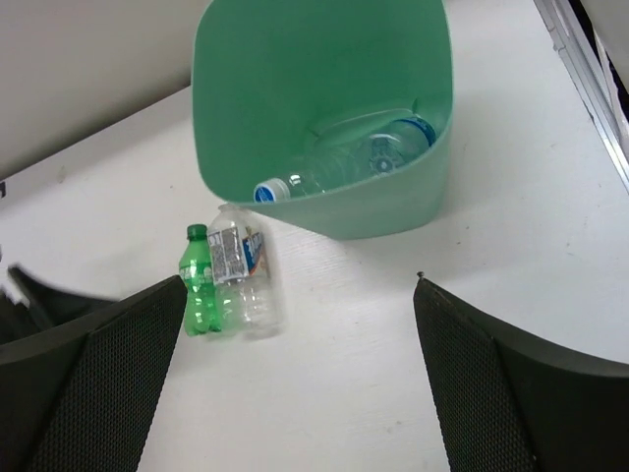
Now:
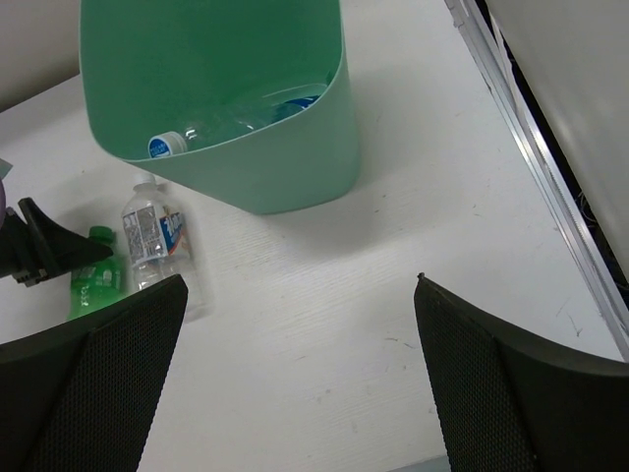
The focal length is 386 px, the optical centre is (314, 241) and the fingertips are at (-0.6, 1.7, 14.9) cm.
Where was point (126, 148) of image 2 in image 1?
[228, 189]
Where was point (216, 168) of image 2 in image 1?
[313, 212]
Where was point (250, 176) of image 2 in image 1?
[341, 216]
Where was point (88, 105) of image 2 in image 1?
[199, 150]
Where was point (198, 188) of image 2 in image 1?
[286, 220]
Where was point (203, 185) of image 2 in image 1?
[293, 219]
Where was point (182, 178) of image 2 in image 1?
[275, 214]
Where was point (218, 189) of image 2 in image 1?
[307, 224]
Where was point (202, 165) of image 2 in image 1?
[301, 210]
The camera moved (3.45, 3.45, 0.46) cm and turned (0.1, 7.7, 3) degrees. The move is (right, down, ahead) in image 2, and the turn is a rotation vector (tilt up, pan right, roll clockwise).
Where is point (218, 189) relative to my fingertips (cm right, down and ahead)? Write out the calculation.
Match in image 1: (307, 224)
Lens distortion: small
With the camera's turn undone = (307, 224) rotated by (-0.1, -7.7, -3) degrees = (254, 226)
Disparity in y = 226 - 189 = 37 px
Pixels from centre = 226 - 241 = -15 px
Depth = (focal length * move down - pixels from centre * move ahead) / disparity = (386 * 3.45 - (-15) * 0.46) / 37 = (1331.7 - (-6.9)) / 37 = 1338.6 / 37 = 36.2 cm
Right of the camera = (x - centre x) * depth / focal length = (218 - 314) * 36.2 / 386 = -9.0 cm
Down from the camera = (y - centre y) * depth / focal length = (189 - 241) * 36.2 / 386 = -4.9 cm
Offset = (right, down, depth) - fingertips = (-9.0, -4.9, 36.2) - (-0.6, 1.7, 14.9) = (-8.4, -6.6, 21.3) cm
Is that point where the fingertips would close? no
